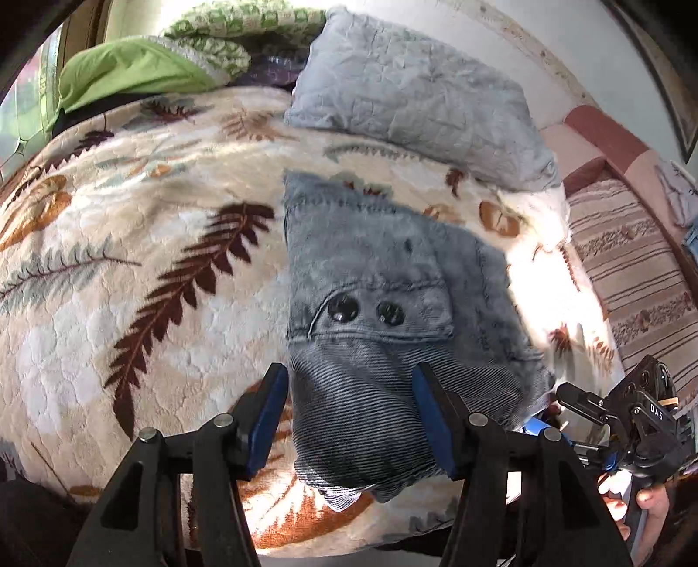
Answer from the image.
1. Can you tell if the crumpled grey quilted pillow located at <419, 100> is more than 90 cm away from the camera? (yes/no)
No
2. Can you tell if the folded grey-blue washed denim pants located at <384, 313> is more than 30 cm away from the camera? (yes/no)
No
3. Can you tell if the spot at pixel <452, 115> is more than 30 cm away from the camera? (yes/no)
Yes
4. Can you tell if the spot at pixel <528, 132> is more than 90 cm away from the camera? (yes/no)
No
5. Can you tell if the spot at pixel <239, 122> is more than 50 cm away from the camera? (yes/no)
No
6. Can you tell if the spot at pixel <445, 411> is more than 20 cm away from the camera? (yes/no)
No
